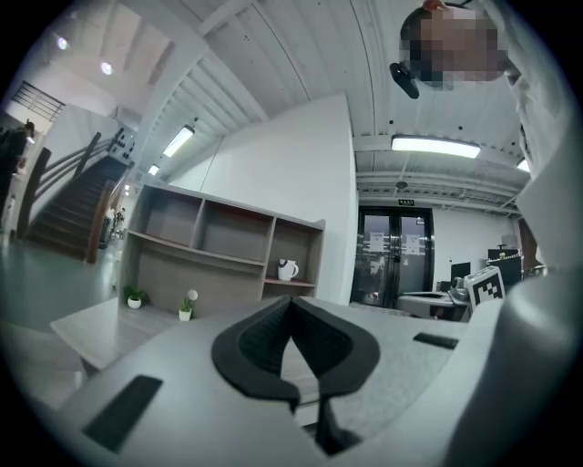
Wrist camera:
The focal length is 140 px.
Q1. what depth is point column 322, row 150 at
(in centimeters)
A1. Maybe 97.9 cm.

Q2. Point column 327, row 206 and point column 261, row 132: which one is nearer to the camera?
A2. Should be point column 327, row 206.

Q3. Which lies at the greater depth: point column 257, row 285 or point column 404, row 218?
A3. point column 404, row 218

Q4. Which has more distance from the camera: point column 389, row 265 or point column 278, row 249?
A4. point column 389, row 265

